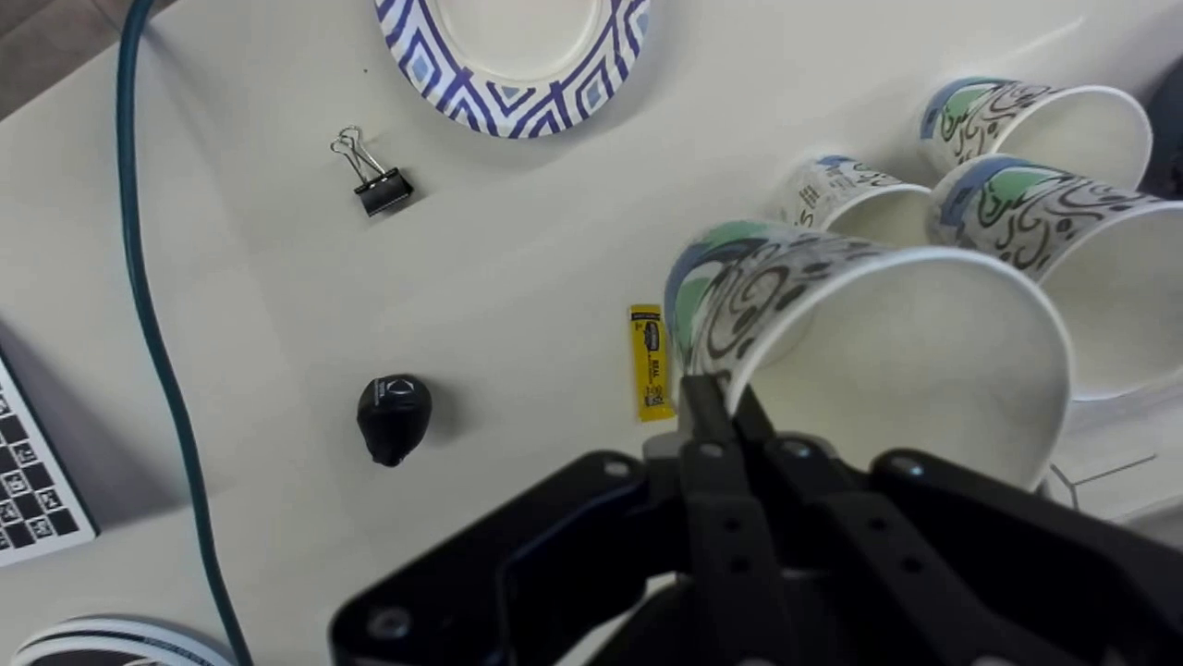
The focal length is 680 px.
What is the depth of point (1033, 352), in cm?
17.6
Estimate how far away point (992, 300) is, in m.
0.176
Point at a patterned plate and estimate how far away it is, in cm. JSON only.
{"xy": [518, 112], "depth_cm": 41.0}
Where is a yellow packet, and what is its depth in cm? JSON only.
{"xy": [651, 363], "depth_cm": 53.8}
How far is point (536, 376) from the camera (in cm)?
54.8
